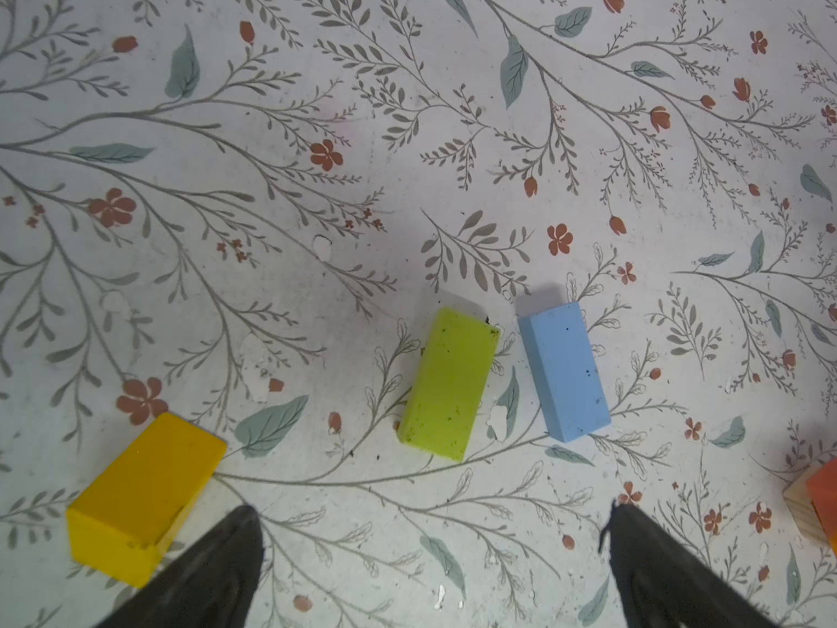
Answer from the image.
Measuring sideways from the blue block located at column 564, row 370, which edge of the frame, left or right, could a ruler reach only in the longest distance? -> left
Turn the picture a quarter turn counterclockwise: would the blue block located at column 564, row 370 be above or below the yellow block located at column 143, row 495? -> above
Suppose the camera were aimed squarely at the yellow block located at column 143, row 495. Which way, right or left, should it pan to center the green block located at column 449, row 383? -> right
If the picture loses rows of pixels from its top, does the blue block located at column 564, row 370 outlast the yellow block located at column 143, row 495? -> no
